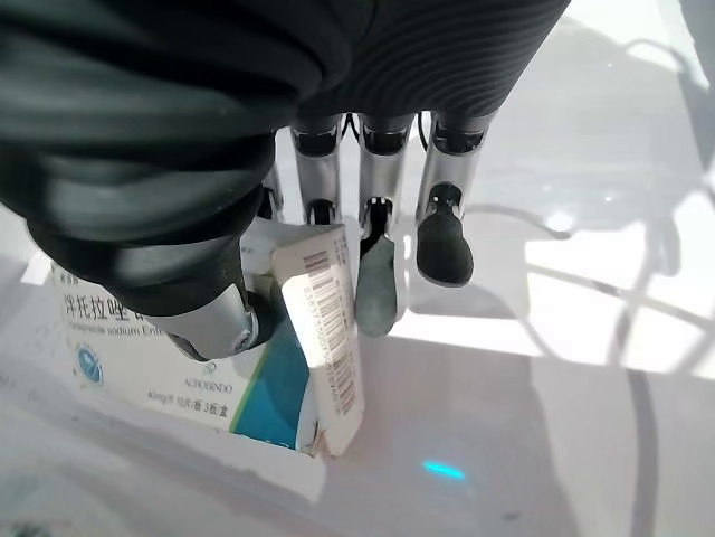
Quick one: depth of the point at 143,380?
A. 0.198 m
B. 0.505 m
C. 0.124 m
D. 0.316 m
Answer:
C
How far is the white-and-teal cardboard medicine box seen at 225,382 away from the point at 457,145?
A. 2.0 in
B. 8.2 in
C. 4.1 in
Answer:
C
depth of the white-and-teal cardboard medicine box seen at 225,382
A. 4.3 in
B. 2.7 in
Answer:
A
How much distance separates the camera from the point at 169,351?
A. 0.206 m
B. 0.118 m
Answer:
B
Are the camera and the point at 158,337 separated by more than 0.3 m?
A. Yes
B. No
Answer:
B
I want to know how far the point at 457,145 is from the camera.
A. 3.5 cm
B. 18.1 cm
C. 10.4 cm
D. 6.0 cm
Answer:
C
